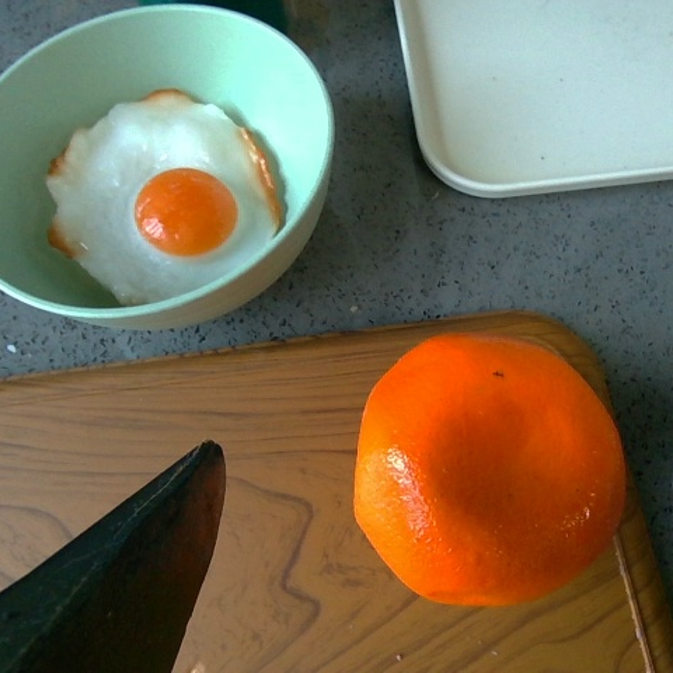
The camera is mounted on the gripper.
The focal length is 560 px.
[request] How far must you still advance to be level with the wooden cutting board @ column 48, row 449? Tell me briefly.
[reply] 2.9 inches in the pointing direction.
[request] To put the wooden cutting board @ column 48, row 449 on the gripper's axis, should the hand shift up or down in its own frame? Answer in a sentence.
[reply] You'd move down.
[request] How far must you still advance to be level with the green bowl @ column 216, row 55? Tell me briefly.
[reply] 7.0 inches in the pointing direction.
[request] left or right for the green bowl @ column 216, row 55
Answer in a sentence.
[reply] Pretty sure it's left.
